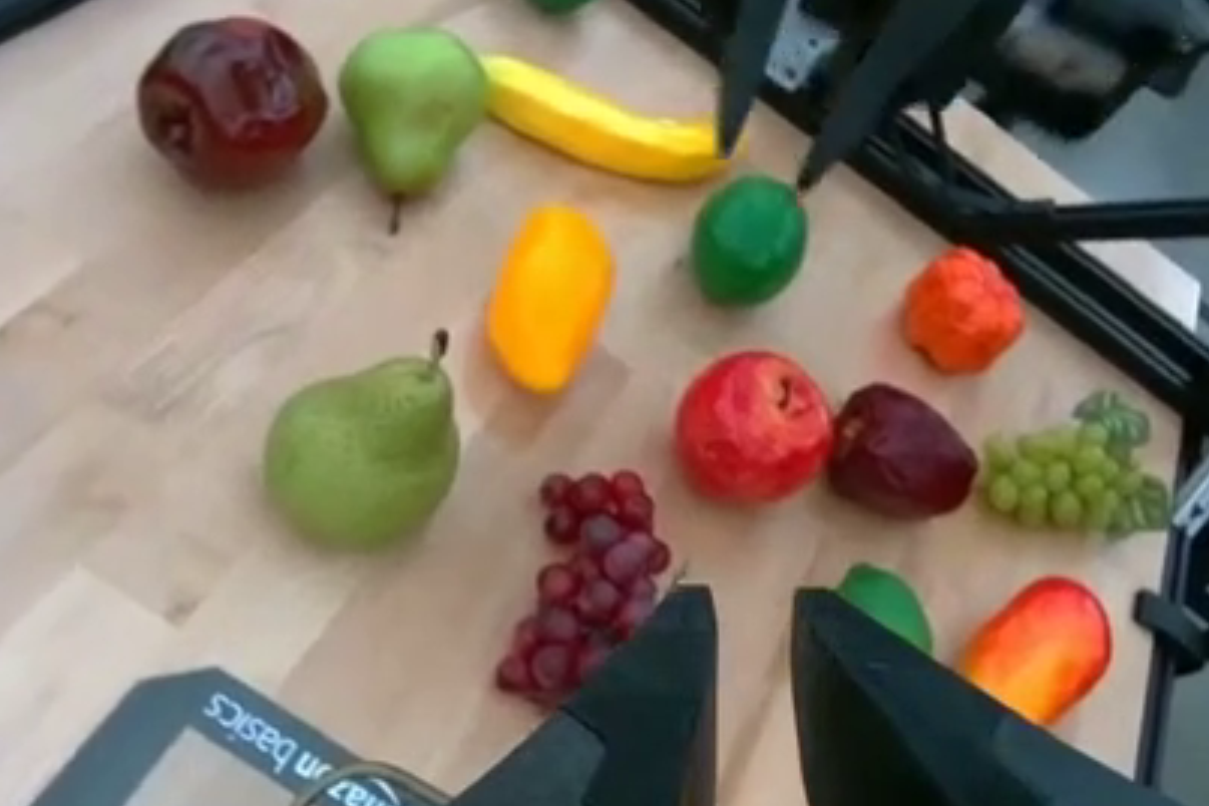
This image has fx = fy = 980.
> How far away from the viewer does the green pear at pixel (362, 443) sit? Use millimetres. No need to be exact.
382 mm
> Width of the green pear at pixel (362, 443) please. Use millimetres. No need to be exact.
80 mm
